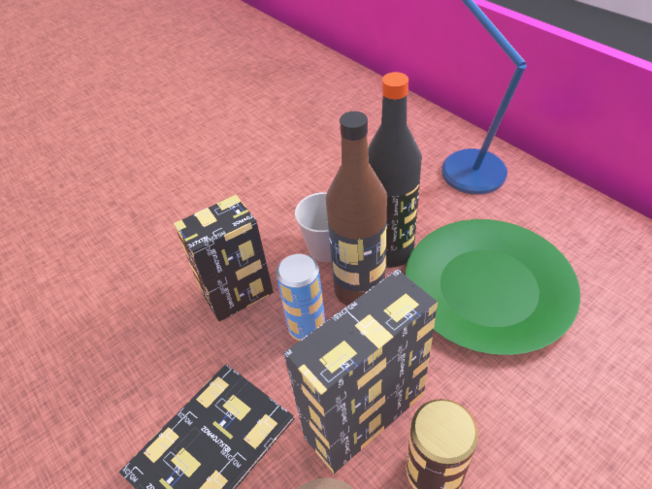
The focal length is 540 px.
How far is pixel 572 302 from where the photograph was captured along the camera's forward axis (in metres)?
0.746

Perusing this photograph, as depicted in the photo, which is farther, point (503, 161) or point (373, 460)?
point (503, 161)

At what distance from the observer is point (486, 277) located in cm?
80.1

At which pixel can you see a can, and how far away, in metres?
(301, 294), 0.665 metres

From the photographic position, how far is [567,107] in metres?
0.904

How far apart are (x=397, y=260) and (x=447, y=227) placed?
0.339 feet

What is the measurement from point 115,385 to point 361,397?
0.366 m

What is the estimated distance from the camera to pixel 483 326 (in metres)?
0.745

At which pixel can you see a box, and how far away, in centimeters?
(226, 256), 70.7 centimeters

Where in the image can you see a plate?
(496, 285)

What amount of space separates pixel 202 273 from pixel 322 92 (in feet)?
1.970

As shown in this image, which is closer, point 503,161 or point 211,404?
point 211,404

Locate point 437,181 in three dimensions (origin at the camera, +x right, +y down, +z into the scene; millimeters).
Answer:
(195, -110, 949)

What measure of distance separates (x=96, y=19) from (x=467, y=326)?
1.291 m

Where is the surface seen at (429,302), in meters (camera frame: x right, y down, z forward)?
(0.102, 0.057, 0.535)

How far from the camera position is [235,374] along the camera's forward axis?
2.350ft

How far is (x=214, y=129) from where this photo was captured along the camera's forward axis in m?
1.095

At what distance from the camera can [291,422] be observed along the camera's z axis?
677 millimetres

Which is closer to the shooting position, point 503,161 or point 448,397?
point 448,397

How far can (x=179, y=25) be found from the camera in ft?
4.599
